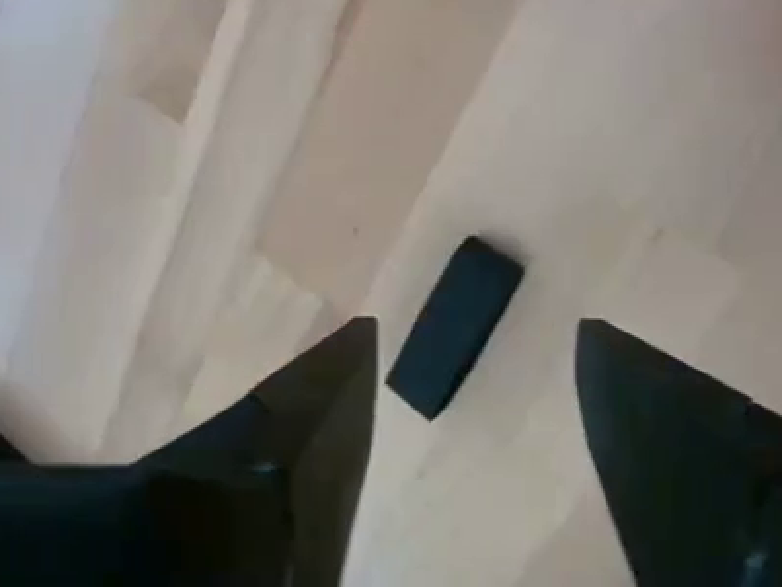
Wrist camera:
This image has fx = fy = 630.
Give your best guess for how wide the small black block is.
about 2.2 cm
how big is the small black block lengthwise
about 5.8 cm
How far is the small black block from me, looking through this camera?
about 19.5 cm
